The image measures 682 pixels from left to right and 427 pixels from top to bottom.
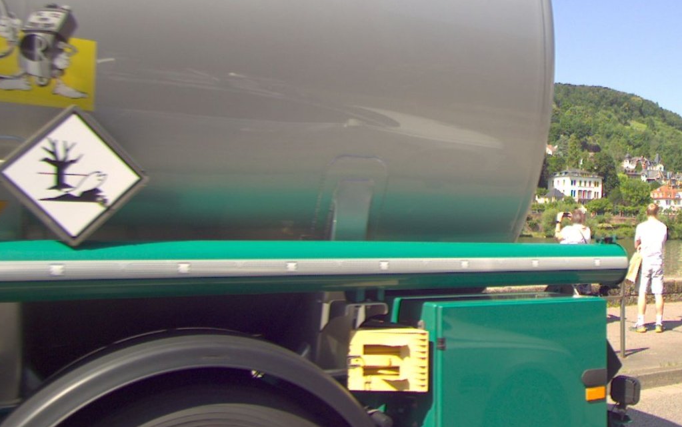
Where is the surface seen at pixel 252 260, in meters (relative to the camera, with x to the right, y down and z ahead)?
(-0.25, 0.14, 2.00)

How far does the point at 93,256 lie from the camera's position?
1875 millimetres

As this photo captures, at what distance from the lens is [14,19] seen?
1905 millimetres

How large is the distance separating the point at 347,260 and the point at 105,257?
2.28 feet

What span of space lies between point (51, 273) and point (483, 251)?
1.35 metres

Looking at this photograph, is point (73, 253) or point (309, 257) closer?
point (73, 253)

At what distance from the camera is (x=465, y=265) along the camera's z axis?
2280 millimetres

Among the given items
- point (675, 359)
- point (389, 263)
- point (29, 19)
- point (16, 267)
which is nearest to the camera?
point (16, 267)

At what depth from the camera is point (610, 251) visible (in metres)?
2.63

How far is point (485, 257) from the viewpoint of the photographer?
2.29 metres

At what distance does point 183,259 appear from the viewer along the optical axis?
1.93 m

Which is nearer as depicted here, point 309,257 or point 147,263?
point 147,263

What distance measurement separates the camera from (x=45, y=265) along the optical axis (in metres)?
1.82

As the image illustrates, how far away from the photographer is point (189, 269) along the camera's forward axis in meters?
1.94

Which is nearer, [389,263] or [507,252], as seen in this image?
[389,263]

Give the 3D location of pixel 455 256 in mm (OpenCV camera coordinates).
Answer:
(401, 144, 2245)

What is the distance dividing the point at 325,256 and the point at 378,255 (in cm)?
18

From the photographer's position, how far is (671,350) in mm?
7115

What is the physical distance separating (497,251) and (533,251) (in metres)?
0.20

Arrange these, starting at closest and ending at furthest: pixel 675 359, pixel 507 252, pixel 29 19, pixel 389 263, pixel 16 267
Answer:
1. pixel 16 267
2. pixel 29 19
3. pixel 389 263
4. pixel 507 252
5. pixel 675 359

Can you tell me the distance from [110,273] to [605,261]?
6.03 ft

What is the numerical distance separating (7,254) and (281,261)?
2.29ft

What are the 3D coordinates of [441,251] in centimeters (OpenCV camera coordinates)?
(35, 13, 228)
